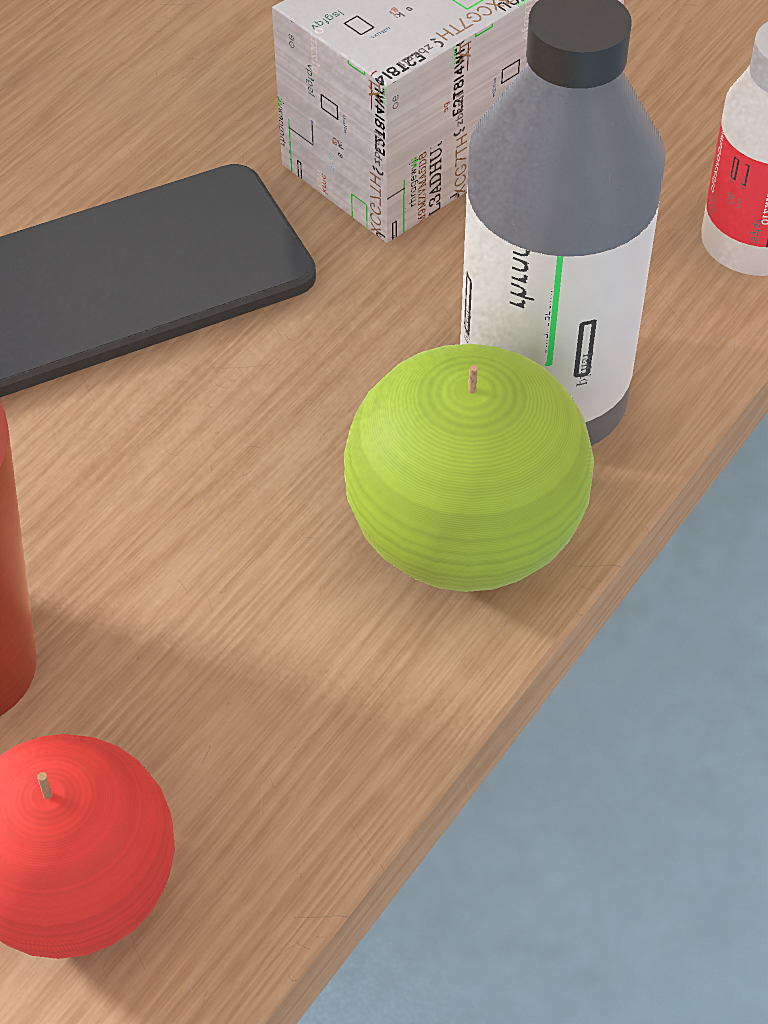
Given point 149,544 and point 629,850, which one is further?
point 629,850

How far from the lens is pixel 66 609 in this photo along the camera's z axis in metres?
0.588

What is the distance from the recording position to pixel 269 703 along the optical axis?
1.855 feet

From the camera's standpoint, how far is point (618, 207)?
1.773 ft

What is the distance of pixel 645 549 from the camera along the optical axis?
616mm

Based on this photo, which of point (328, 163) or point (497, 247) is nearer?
point (497, 247)

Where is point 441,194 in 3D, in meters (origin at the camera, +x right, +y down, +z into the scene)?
(0.023, -0.125, 0.699)

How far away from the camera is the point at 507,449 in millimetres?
539

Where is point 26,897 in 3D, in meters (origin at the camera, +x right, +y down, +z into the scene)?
(-0.095, 0.103, 0.474)

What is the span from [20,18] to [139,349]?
0.695ft

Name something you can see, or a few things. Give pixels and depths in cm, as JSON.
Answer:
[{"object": "bottle", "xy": [565, 209], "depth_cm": 53.8}]

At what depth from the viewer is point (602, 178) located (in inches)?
21.08

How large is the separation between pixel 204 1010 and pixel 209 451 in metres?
0.206

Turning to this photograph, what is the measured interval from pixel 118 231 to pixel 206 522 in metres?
0.142

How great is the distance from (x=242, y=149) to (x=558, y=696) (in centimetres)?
77.5

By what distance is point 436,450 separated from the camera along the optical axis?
1.769 feet

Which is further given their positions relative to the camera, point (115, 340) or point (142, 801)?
point (115, 340)

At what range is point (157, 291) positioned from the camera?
66.7 cm
